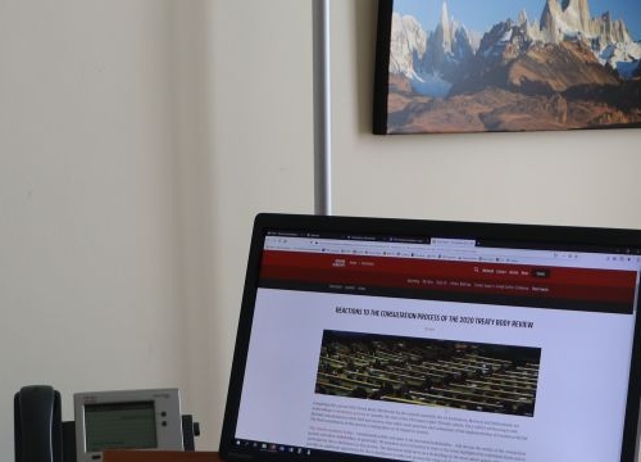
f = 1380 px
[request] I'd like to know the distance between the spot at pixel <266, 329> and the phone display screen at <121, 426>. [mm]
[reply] 346mm
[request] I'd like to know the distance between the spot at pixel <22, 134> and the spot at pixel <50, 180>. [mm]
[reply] 99mm
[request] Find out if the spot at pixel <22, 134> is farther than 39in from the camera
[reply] Yes
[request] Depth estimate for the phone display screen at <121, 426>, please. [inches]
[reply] 78.2in
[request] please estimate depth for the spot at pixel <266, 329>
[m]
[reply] 1.766m
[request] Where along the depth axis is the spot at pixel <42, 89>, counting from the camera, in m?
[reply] 2.398m
